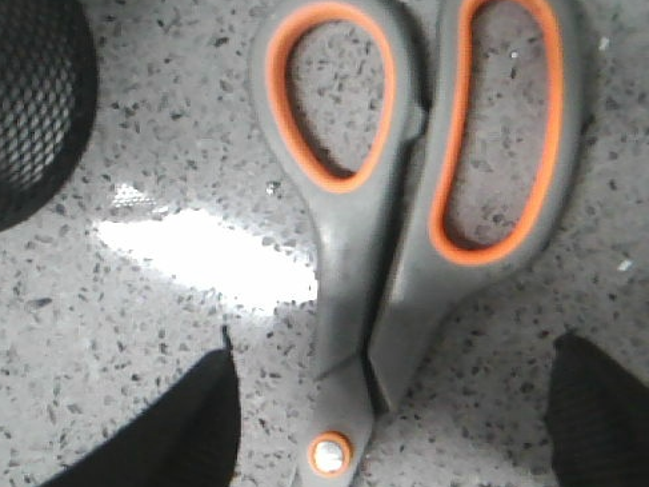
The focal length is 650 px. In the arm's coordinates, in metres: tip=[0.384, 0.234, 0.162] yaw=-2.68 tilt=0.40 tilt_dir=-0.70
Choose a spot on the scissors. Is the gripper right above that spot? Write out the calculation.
Scissors: pixel (383, 304)
Going straight down, the gripper lands at: (424, 353)
Error right in the image: about -0.009 m
Error up in the image: about 0.011 m
Image right, in the arm's axes = (cos(yaw), sin(yaw)) = (cos(-2.68), sin(-2.68)) = (-0.895, -0.445)
Image up, in the arm's axes = (-sin(yaw), cos(yaw)) = (0.445, -0.895)
Move = error right * image right + error up * image up = -0.009 * (-0.895, -0.445) + 0.011 * (0.445, -0.895) = (0.013, -0.006) m
Goal = tip + move = (0.384, 0.234) + (0.013, -0.006) = (0.397, 0.228) m
Length of the move = sqrt(0.013^2 + (-0.006)^2) = 0.014 m
Lined up (within 0.02 m)? 0.014 < 0.02, so yes
